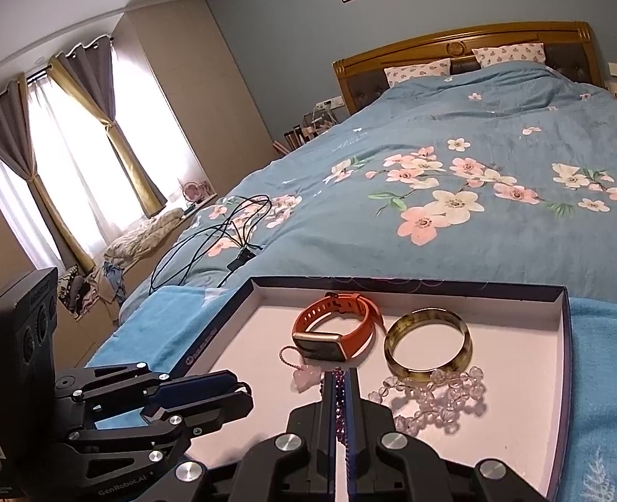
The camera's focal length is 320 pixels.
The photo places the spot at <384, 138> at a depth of 0.90 metres.
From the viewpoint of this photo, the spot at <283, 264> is 0.54 metres away.
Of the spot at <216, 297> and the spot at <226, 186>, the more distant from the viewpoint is the spot at <226, 186>.
